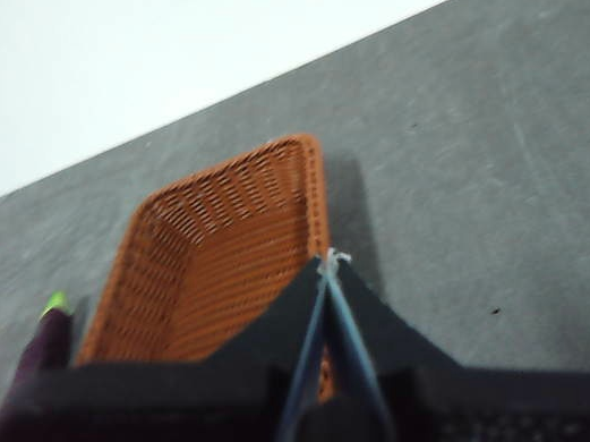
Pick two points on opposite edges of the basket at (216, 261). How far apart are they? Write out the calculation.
Real size ≈ 22.1 cm
Edge pixels: (77, 357), (321, 162)
Apparent size = √((321 − 77)² + (357 − 162)²) = 312 px
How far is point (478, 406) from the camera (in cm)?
5.3
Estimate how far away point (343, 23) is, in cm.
73.8
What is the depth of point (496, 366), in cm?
30.0
